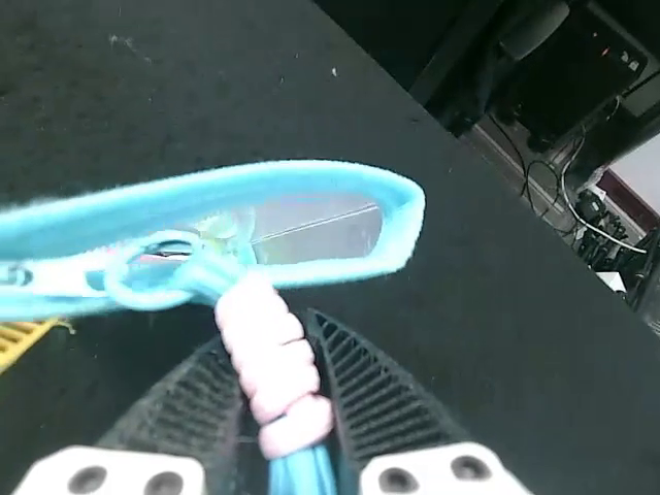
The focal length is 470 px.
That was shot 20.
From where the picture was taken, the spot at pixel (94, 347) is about 27.4 cm away.
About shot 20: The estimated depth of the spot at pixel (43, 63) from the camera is 34.0 cm.
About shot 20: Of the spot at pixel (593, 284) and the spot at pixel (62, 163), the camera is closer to the spot at pixel (62, 163).
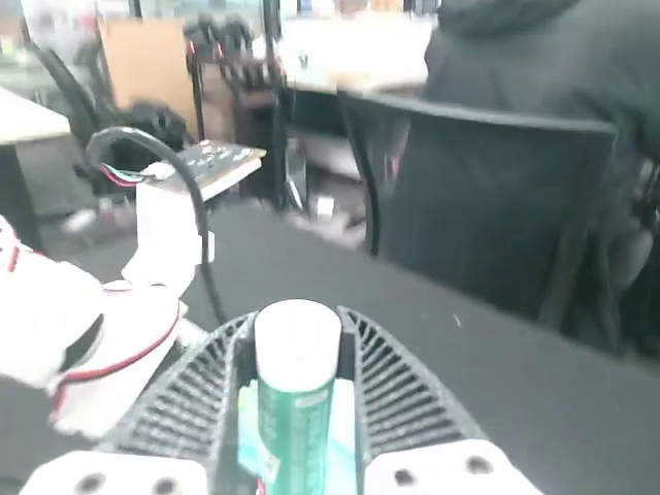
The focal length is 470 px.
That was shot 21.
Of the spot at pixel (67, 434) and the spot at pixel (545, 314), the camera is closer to the spot at pixel (67, 434).
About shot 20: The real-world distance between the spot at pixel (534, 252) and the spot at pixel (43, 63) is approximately 41.8 cm.
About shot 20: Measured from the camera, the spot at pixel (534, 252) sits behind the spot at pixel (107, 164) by 8.6 cm.
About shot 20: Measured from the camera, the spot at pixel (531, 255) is 40.9 cm away.
